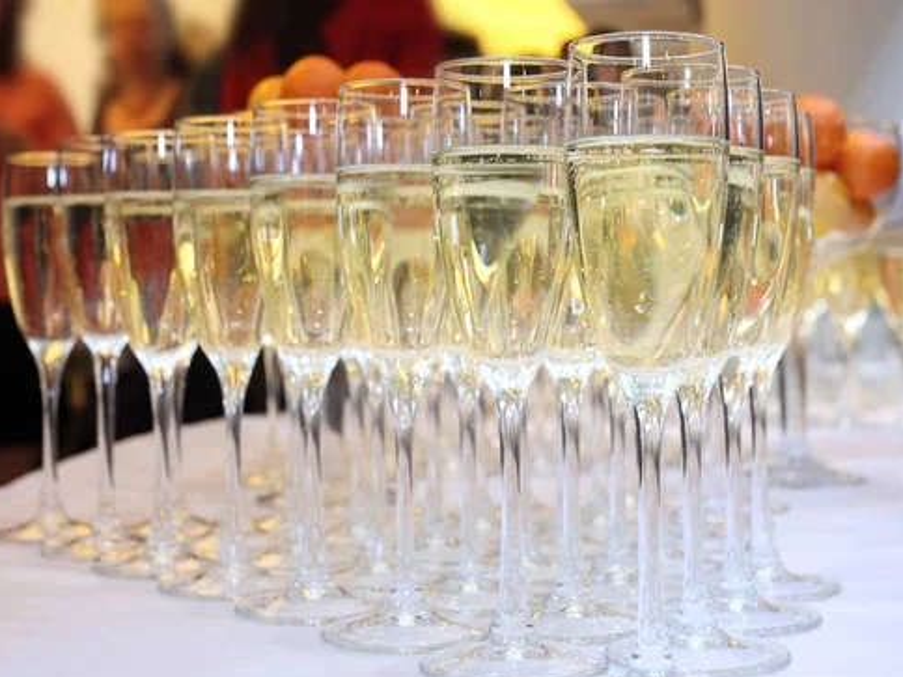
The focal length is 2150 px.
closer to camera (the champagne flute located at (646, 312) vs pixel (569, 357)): The champagne flute located at (646, 312).
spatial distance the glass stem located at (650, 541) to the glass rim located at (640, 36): 16.3 centimetres.
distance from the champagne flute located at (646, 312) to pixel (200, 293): 29.9 centimetres.
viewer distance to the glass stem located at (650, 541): 69.8 centimetres.
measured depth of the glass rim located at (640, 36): 68.9 centimetres.
